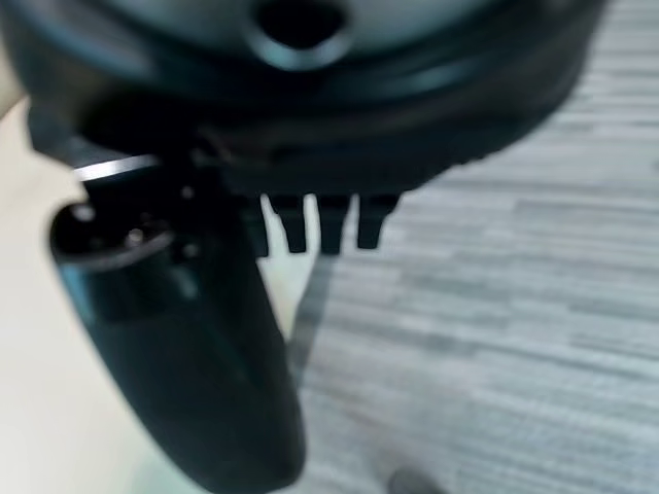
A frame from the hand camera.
Depth estimate for the surface at <75, 206>, please. Answer: Around 7.1 cm
Tell me the distance from the viewpoint to the surface at <146, 301>. Answer: Around 6.3 cm
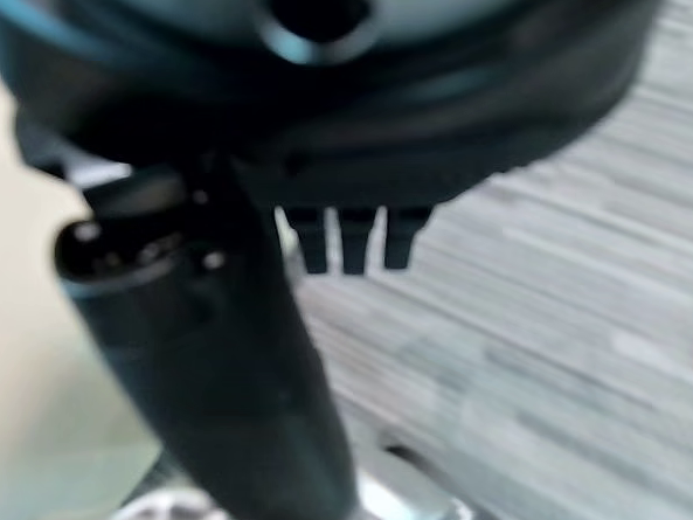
Depth estimate for the surface at <131, 511>, please. Answer: Around 22.9 cm
Tell me the distance from the viewpoint to the surface at <601, 348>. Answer: Around 57.2 cm
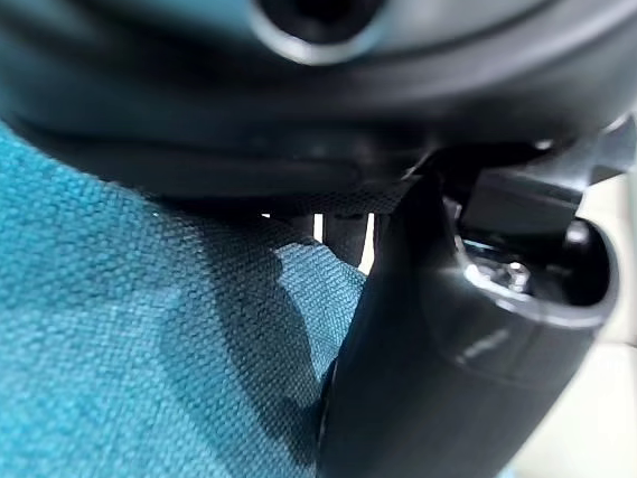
Depth estimate for the surface at <429, 383>, please. Answer: Around 8.4 cm
Tell me the distance from the viewpoint to the surface at <160, 125>. Answer: Around 6.9 cm
